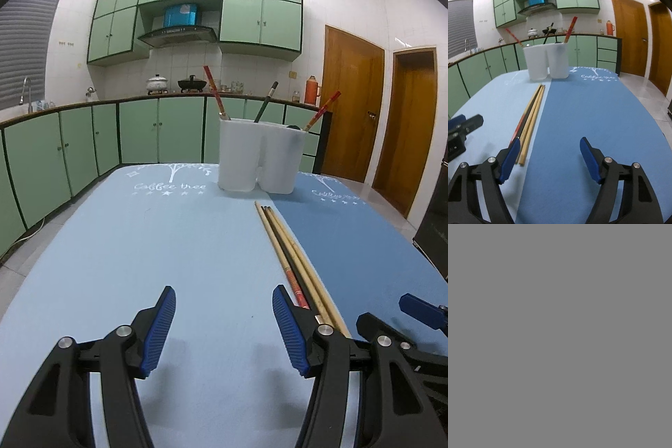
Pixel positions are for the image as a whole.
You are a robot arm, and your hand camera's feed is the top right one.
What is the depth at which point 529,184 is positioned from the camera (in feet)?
0.33

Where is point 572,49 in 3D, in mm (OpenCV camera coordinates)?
(243, -1134, 1667)

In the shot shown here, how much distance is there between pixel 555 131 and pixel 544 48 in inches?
10.47

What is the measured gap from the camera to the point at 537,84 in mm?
320

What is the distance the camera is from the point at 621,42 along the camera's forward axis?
1.31 metres

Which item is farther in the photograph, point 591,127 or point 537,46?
point 537,46

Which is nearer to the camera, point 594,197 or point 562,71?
point 594,197

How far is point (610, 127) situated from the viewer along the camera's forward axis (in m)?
0.17

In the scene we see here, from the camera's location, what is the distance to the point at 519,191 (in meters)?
0.09

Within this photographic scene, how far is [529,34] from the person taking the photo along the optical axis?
1761mm

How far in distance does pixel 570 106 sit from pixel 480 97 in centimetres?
31.3

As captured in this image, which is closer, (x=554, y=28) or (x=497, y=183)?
(x=497, y=183)

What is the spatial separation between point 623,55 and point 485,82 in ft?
9.29

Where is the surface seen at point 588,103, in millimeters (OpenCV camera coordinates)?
(61, -19, 226)

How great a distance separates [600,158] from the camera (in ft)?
0.26

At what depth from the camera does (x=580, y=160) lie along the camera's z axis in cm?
12.4

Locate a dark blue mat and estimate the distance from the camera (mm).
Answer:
[593,120], 181 mm

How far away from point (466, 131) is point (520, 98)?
180 mm
